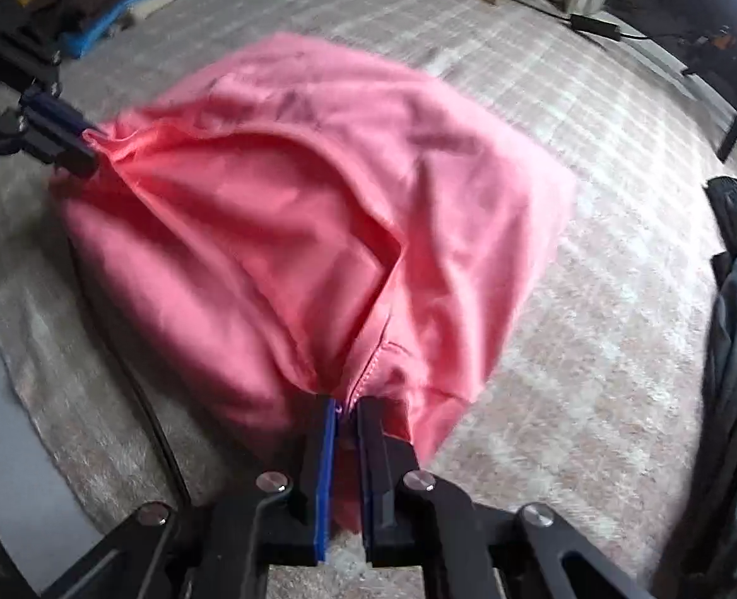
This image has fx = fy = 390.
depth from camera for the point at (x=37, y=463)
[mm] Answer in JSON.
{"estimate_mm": 119}
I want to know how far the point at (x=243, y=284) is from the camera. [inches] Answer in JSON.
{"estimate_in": 5.6}
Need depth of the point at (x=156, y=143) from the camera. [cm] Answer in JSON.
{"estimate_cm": 17.0}
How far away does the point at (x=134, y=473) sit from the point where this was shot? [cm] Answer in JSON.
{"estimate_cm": 12.7}
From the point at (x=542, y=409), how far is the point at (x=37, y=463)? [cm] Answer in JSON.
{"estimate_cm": 22.8}
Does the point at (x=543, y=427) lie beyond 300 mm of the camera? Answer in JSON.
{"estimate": false}
